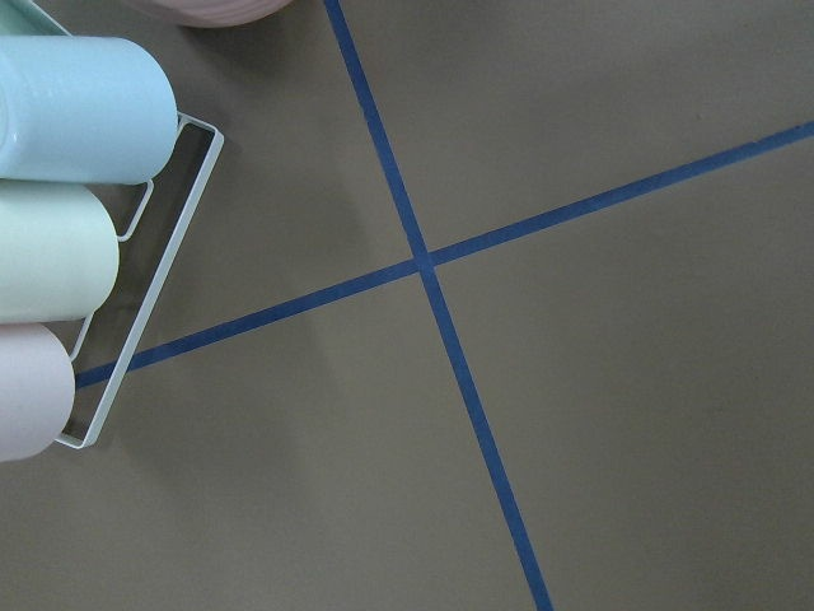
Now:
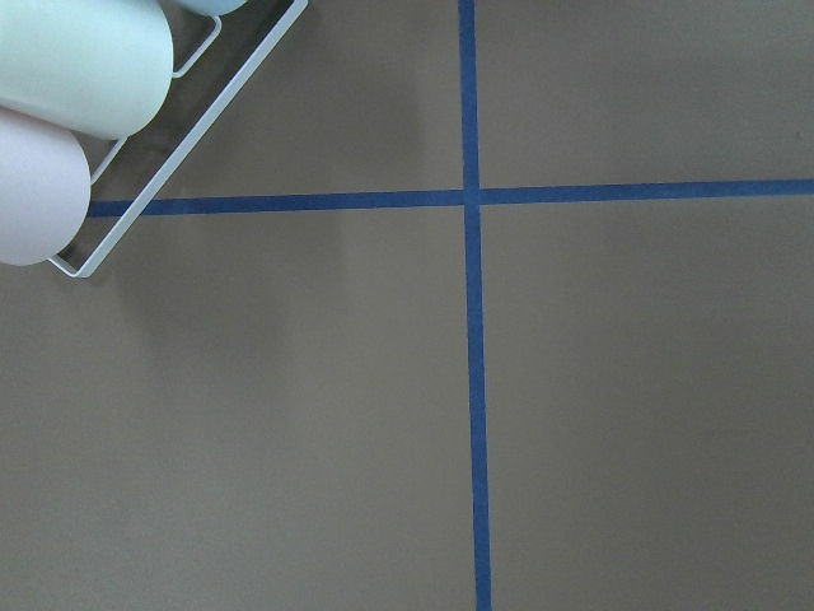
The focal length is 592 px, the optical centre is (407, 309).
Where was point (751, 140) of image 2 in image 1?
[657, 134]
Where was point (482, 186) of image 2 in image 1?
[430, 250]
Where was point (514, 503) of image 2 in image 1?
[554, 535]
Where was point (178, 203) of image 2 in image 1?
[158, 350]
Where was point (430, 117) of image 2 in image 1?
[364, 203]
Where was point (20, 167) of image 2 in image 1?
[4, 371]
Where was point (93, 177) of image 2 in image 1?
[72, 356]
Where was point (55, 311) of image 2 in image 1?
[72, 484]
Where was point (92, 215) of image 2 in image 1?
[82, 386]
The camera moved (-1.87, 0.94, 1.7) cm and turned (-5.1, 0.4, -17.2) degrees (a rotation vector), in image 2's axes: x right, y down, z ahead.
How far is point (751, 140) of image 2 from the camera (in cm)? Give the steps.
Match in image 1: (657, 134)
Lens distortion: small
Corrected for the turn = (657, 134) rotated by (5.1, -0.4, 17.2) degrees = (708, 161)
Disparity in x = 708 - 751 = -43 px
Pixels from centre = 708 - 407 = 301 px
Depth = (focal length * move right - pixels from centre * move ahead) / disparity = (592 * (-1.87) - 301 * 1.7) / (-43) = (-1107.04 - 511.7) / (-43) = -1618.74 / (-43) = 37.6 cm
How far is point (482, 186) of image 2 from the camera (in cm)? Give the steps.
Match in image 1: (430, 250)
Lens distortion: small
Corrected for the turn = (430, 250) rotated by (5.1, -0.4, 17.2) degrees = (451, 206)
Disparity in x = 451 - 482 = -31 px
Pixels from centre = 451 - 407 = 44 px
Depth = (focal length * move right - pixels from centre * move ahead) / disparity = (592 * (-1.87) - 44 * 1.7) / (-31) = (-1107.04 - 74.8) / (-31) = -1181.84 / (-31) = 38.1 cm
